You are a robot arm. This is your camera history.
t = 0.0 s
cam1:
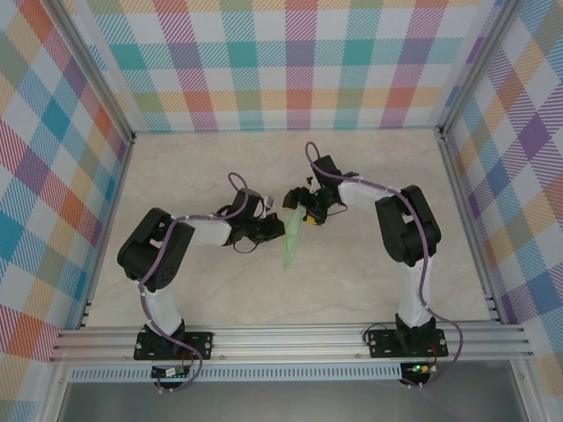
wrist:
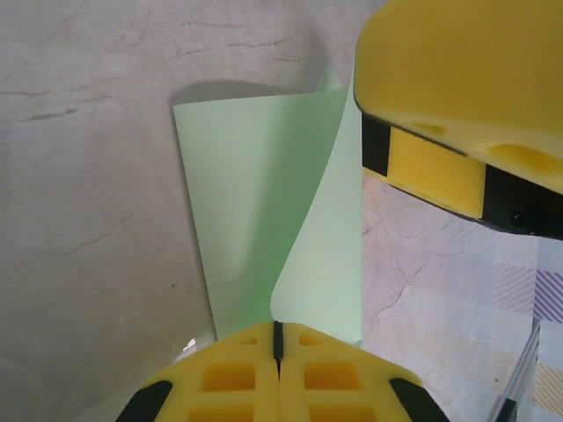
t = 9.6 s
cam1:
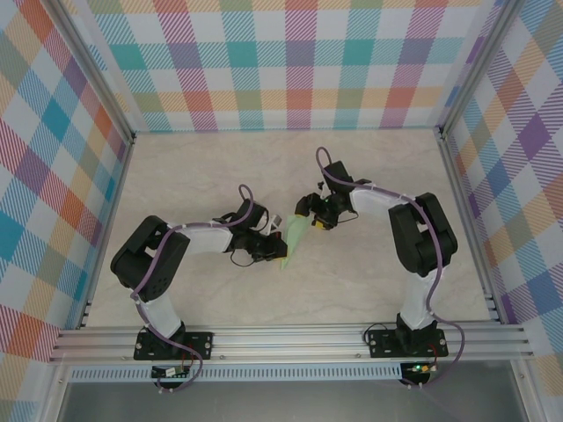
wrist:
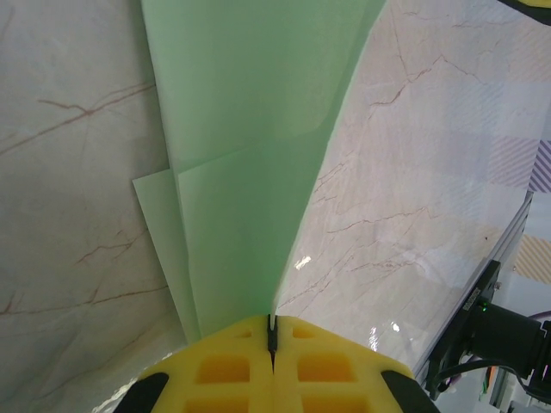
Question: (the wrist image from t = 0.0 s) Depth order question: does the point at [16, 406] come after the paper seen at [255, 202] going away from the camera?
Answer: Nope.

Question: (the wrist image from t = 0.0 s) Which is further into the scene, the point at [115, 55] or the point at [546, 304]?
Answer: The point at [546, 304].

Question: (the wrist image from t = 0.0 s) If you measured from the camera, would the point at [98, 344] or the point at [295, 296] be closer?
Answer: The point at [98, 344].

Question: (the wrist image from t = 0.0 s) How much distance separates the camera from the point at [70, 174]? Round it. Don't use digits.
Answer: Seven centimetres.

